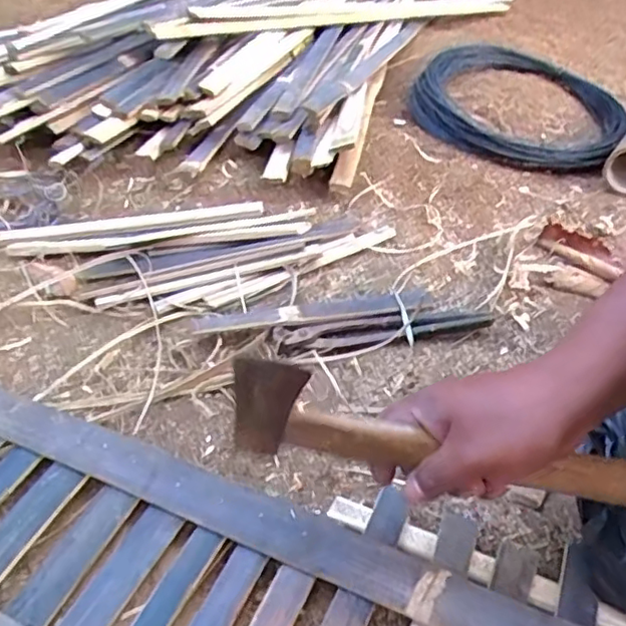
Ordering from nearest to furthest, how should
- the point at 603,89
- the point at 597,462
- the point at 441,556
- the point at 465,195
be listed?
the point at 597,462 → the point at 441,556 → the point at 465,195 → the point at 603,89

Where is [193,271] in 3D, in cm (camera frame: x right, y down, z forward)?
(-13.0, -4.4, 67.8)

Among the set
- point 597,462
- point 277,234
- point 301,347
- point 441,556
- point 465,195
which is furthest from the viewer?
point 465,195

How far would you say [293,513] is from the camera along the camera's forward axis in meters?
0.453

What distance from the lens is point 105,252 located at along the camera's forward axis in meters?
0.703

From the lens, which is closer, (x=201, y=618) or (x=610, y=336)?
(x=610, y=336)

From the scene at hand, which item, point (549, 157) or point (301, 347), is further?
point (549, 157)

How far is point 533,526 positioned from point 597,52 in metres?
1.064

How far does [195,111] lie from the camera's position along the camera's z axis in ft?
2.760

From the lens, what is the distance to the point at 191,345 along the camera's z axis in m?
0.598

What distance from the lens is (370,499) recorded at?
494 millimetres

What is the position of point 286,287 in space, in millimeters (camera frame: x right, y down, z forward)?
(-29, -27, 673)

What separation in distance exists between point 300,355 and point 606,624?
329mm

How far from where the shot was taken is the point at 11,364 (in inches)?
23.61

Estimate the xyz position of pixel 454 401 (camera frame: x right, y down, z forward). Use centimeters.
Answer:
(8.5, 5.3, 36.9)

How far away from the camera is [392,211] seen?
2.593ft

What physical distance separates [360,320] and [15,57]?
697 millimetres

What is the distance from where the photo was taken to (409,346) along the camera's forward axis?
0.611 metres

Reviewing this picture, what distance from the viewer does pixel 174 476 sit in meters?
0.476

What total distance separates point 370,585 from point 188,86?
74.3 cm

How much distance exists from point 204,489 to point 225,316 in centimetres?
20.7

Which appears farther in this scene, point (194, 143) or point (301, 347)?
point (194, 143)
